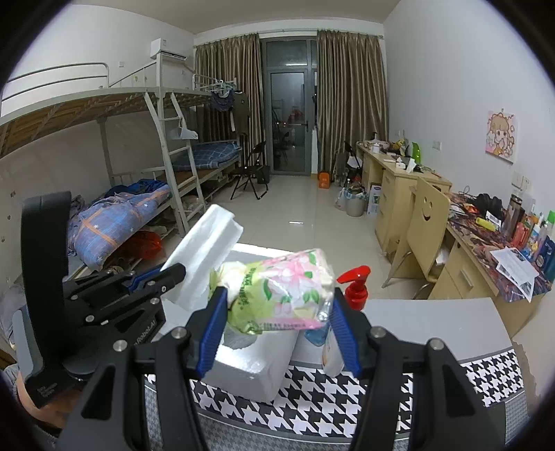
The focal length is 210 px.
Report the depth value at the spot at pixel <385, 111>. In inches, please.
106.3 in
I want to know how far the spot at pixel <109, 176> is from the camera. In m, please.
1.816 m
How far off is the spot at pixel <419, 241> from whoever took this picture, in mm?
972 mm
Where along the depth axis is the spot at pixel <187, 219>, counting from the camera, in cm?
178.3 cm
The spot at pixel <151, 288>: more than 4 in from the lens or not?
yep
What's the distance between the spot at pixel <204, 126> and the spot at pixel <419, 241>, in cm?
382.1 cm
